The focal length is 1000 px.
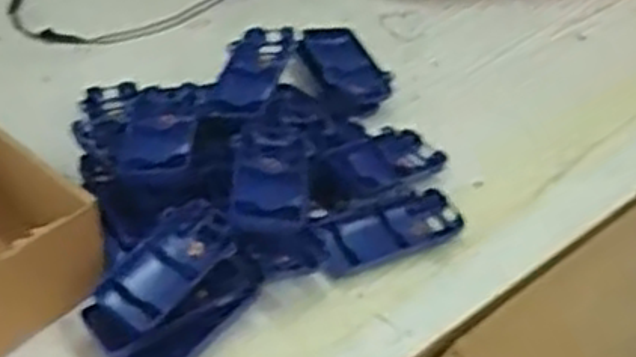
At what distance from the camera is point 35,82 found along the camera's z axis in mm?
776

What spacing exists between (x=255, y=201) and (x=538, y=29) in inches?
13.56

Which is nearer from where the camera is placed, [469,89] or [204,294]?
[204,294]

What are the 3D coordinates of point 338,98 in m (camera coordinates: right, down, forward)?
(0.014, -0.060, 0.750)

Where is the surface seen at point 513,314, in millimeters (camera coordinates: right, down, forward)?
(117, 81, 623)

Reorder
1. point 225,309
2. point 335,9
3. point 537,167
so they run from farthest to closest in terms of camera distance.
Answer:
point 335,9 → point 537,167 → point 225,309

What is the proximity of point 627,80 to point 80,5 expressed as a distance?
1.492ft

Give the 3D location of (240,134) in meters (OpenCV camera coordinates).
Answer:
(-0.052, -0.029, 0.663)

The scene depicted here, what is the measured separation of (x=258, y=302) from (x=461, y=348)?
0.403ft

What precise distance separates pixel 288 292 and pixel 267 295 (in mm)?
13

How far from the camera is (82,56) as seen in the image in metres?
0.823

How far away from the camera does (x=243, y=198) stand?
0.619 meters

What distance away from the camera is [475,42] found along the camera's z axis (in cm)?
83.3

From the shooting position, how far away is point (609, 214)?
0.686 metres

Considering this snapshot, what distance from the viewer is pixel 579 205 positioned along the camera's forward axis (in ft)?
2.272

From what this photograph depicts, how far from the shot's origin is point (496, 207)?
27.27 inches

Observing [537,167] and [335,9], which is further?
[335,9]

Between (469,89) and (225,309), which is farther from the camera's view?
(469,89)

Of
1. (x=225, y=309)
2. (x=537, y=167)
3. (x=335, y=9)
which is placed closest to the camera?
(x=225, y=309)

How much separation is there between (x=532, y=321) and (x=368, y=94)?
0.717ft

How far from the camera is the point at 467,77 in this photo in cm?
79.5

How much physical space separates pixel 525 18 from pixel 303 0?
0.188m

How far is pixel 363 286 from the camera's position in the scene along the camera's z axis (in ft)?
2.060
